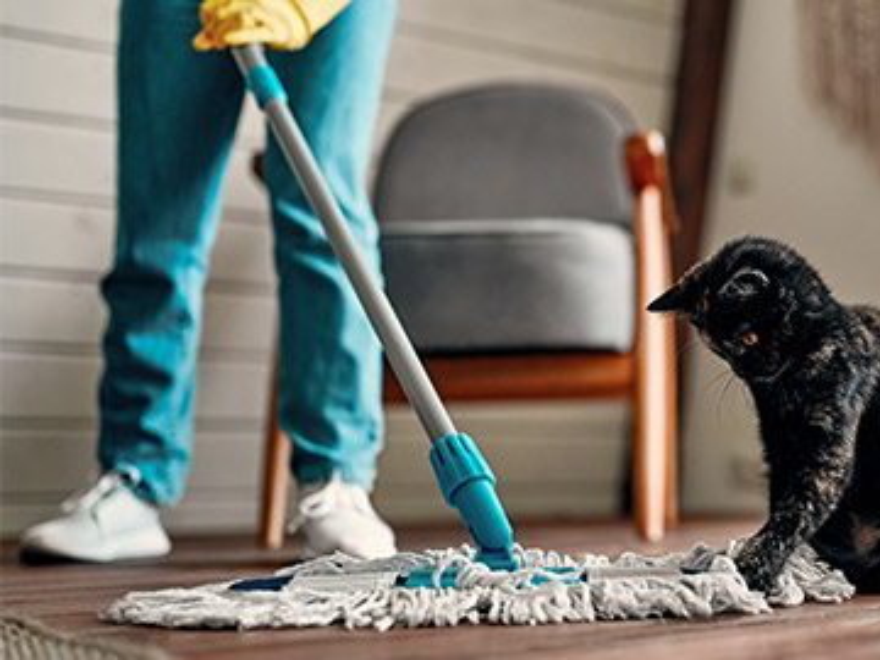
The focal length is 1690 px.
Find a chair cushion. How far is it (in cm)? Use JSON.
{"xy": [509, 157], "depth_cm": 330.0}
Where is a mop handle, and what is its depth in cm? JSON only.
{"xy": [385, 319], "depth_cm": 179.6}
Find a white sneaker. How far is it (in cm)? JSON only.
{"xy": [99, 526], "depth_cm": 216.4}
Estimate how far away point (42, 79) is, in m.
2.94
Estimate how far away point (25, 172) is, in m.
2.93
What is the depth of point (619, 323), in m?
2.67
